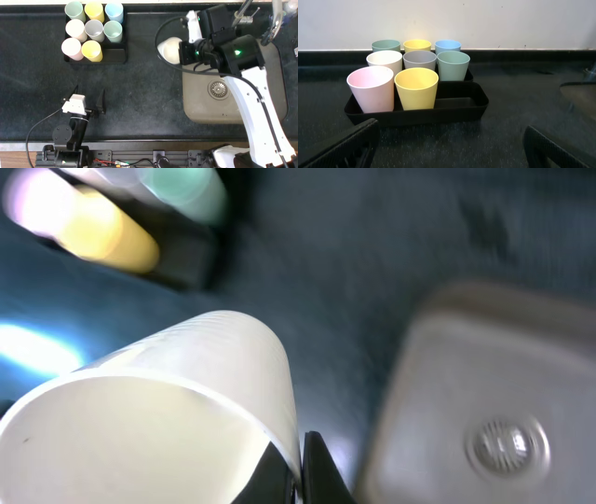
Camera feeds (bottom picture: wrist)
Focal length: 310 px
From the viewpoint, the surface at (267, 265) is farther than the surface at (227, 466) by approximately 267 mm.
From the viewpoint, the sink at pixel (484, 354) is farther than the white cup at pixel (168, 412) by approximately 207 mm.
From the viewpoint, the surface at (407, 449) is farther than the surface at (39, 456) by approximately 252 mm.
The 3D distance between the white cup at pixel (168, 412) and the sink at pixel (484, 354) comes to 326 mm.
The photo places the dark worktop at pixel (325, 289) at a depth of 367 mm.
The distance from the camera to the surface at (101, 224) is 344 mm.
